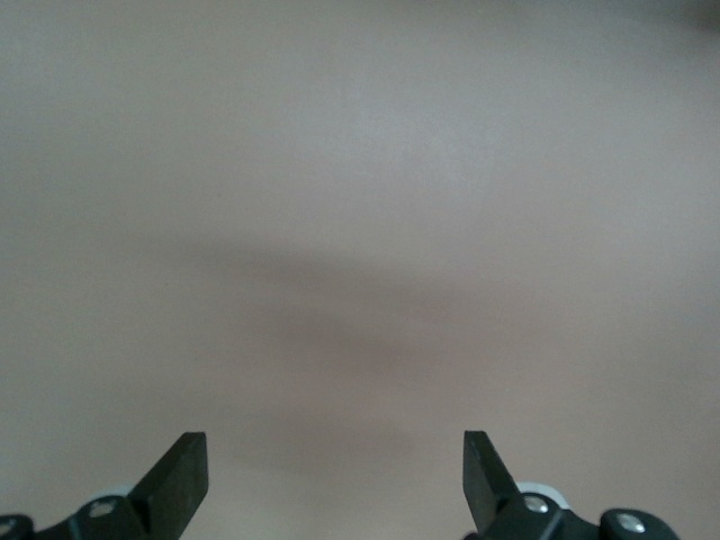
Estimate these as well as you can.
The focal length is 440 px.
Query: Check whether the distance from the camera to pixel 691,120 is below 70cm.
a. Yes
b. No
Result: a
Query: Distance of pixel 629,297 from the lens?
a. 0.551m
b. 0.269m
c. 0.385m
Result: a
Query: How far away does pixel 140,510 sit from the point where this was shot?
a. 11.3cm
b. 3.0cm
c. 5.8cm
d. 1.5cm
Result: a
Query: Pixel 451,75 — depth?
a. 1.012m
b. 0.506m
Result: b
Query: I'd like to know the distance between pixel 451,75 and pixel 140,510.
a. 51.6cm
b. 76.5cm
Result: a
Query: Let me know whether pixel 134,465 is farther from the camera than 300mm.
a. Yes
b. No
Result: a
